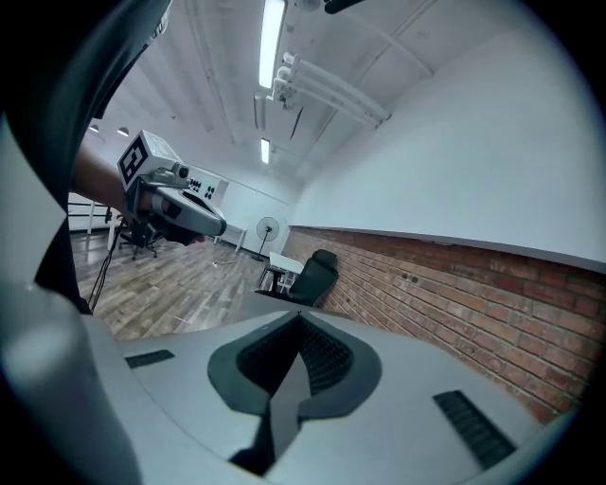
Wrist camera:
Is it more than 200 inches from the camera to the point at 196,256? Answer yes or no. no
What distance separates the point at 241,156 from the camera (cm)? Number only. 400.4
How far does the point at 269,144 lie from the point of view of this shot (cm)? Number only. 273.1
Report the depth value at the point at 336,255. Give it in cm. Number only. 151.0
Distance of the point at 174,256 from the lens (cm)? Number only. 208.0
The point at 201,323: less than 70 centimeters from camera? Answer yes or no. no
